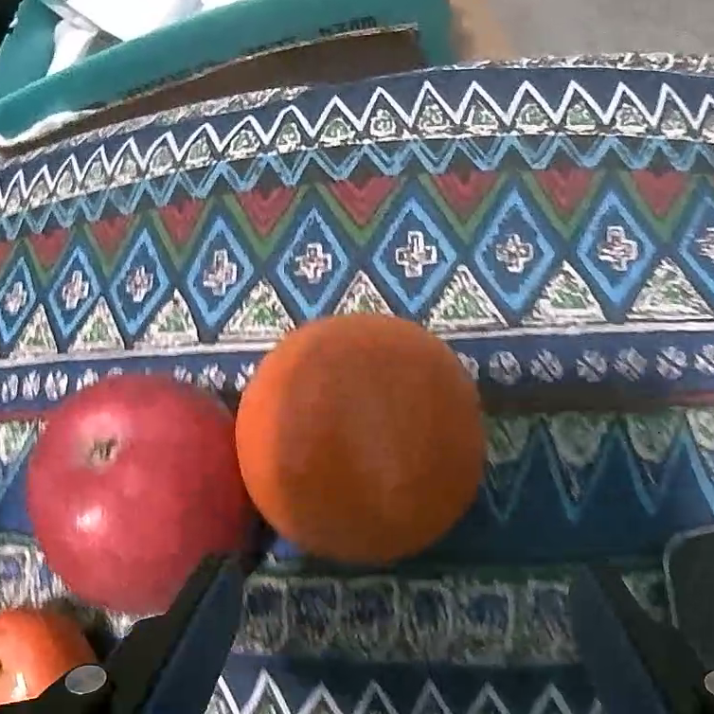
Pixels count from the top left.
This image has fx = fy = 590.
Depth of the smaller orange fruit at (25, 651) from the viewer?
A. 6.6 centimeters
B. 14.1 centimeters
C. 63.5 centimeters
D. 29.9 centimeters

B

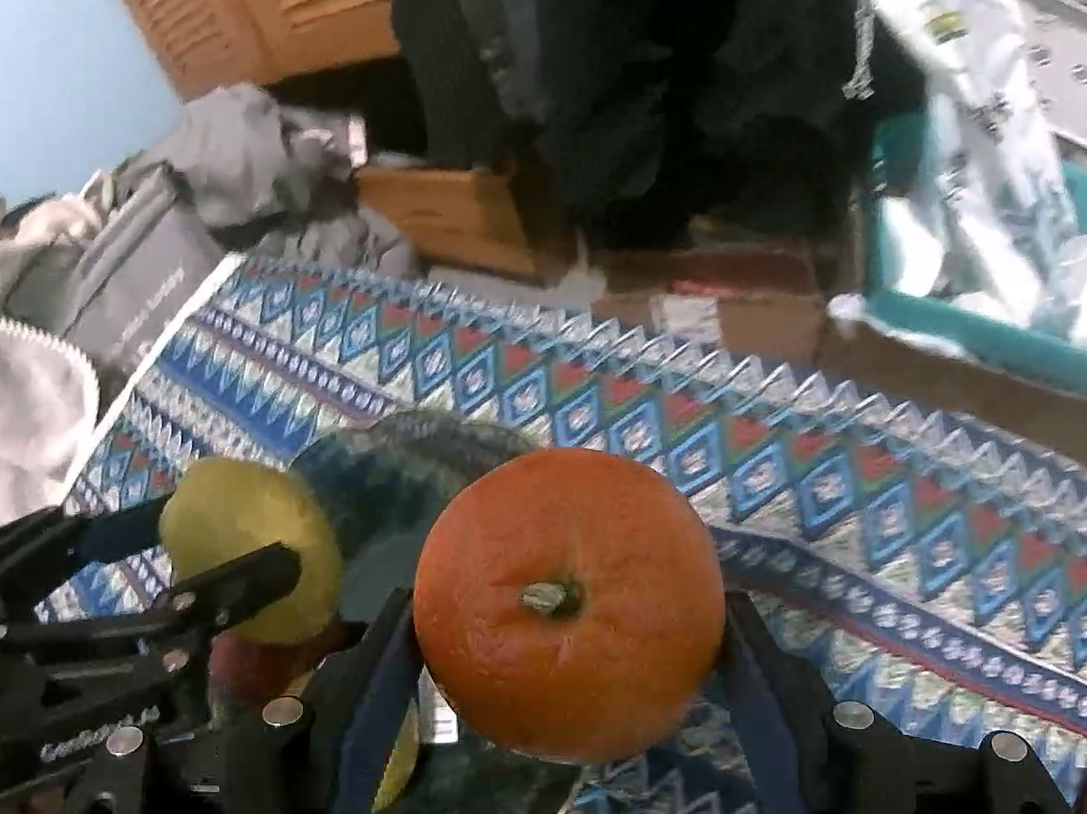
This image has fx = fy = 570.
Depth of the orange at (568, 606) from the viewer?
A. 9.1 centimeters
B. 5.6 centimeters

A

